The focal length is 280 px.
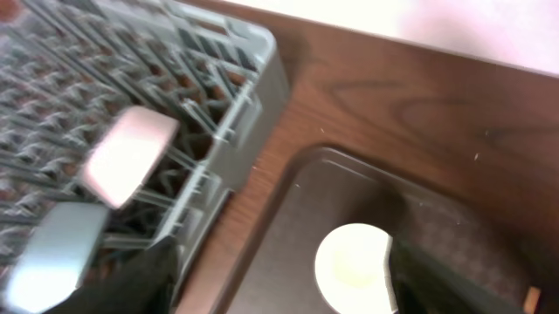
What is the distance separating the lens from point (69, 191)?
14.93 inches

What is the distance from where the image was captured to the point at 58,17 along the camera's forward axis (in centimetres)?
44.3

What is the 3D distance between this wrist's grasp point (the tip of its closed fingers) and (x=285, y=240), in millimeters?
247

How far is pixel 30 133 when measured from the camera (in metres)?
0.41

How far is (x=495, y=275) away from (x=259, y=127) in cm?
29.8

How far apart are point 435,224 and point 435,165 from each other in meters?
0.07

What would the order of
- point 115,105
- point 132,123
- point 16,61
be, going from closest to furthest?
point 132,123 → point 115,105 → point 16,61

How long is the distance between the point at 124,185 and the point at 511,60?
1.528 feet

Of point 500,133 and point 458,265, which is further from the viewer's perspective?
point 500,133

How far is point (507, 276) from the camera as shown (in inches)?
11.38

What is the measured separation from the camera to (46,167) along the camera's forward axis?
15.48 inches

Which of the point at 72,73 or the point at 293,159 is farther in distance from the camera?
the point at 72,73

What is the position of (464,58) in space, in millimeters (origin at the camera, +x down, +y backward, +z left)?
(-129, -370, -247)

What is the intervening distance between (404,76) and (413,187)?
0.15 metres

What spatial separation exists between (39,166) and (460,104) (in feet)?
1.88

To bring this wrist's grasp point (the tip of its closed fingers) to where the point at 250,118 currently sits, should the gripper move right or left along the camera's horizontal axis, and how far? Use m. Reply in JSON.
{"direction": "left", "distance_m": 0.030}

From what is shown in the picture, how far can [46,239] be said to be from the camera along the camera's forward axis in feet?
0.83

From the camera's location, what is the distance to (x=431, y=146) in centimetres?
34.2

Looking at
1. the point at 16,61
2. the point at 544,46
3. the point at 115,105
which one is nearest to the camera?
the point at 544,46

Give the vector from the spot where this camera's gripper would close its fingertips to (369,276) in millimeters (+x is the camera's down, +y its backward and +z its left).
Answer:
(91, -197, -96)

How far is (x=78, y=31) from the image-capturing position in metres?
0.45

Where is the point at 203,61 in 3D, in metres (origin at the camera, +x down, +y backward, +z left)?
(-0.138, -0.414, 0.108)

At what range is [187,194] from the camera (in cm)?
26.4

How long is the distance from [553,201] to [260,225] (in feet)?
1.06

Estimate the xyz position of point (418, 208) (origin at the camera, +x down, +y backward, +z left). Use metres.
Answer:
(0.060, -0.322, -0.162)

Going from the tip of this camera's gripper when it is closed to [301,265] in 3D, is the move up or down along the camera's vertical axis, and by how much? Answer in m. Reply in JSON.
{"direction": "down", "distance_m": 0.091}

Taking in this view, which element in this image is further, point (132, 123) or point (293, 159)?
point (293, 159)
